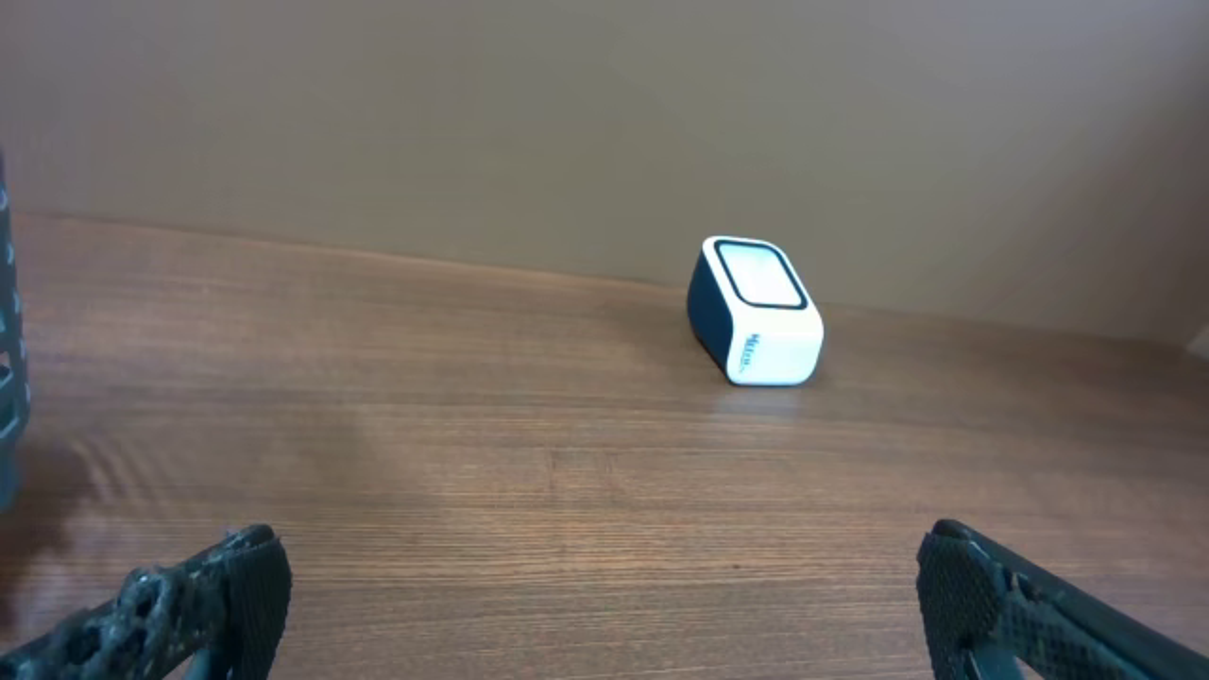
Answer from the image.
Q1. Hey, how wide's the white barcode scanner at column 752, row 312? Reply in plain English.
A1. The estimated width of the white barcode scanner at column 752, row 312 is 11.2 cm.

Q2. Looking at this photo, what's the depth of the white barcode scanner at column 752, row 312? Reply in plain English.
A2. From where the picture was taken, the white barcode scanner at column 752, row 312 is about 49.9 cm away.

